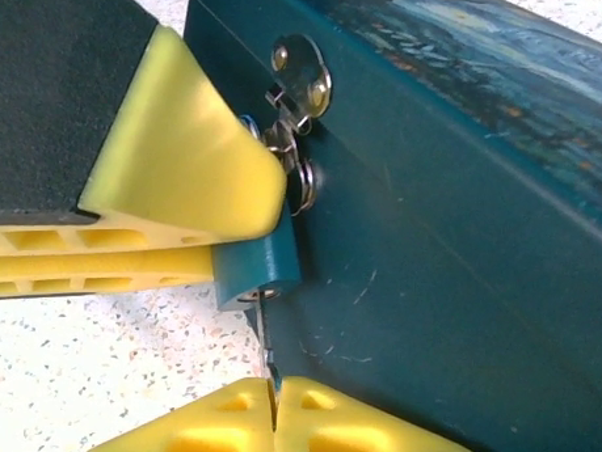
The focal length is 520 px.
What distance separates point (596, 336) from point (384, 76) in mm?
44

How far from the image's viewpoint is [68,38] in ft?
0.243

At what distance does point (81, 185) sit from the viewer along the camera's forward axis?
0.230ft

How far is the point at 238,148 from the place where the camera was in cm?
9.1

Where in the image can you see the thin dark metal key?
(265, 346)

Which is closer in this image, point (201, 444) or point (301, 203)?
point (201, 444)

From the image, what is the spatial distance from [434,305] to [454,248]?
0.013 m

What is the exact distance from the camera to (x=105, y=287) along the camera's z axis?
0.111 meters

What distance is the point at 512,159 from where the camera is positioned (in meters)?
0.062

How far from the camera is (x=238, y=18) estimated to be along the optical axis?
111mm

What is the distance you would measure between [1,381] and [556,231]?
9.31 inches

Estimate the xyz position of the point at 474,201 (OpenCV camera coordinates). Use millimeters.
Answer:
(22, -3, 66)

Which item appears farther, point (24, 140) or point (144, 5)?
point (144, 5)

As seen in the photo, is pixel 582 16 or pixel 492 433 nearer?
pixel 492 433

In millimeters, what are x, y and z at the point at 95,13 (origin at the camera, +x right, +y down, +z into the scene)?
(-32, -33, 77)

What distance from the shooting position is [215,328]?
0.705ft

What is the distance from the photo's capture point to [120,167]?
73mm

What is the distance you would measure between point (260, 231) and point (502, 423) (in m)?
0.048
